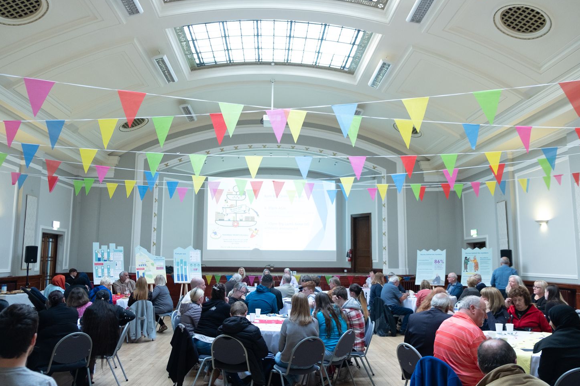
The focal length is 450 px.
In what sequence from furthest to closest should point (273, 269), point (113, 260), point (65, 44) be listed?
point (273, 269) > point (113, 260) > point (65, 44)

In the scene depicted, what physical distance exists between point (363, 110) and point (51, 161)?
7.02 meters

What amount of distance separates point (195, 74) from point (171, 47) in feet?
5.01

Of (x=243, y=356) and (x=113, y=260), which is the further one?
(x=113, y=260)

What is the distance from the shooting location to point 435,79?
861 centimetres

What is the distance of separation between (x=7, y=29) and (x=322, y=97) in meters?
6.49

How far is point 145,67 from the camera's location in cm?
872

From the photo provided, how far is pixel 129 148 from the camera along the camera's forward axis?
12.7 meters

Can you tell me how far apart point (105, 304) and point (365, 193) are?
1036cm

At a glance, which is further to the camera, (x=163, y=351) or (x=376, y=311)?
(x=376, y=311)

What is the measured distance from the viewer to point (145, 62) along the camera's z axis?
28.0 feet

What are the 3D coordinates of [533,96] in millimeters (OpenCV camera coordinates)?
(4251, -1688, 7798)

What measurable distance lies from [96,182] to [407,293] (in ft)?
29.7

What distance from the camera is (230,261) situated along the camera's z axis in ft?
48.0

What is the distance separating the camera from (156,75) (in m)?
9.19

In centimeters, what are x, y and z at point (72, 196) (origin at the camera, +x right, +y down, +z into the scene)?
(-603, 10, 1235)

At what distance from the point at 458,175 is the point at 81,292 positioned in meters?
10.6

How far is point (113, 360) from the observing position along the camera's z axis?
5609 mm

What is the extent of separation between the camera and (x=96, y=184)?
12.6 m

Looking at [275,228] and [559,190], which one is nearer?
[559,190]

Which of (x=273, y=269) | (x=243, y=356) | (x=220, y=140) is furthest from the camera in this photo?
(x=273, y=269)

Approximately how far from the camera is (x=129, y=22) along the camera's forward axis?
287 inches

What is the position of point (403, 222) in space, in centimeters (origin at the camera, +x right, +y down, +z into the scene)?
(328, 85, 1293)
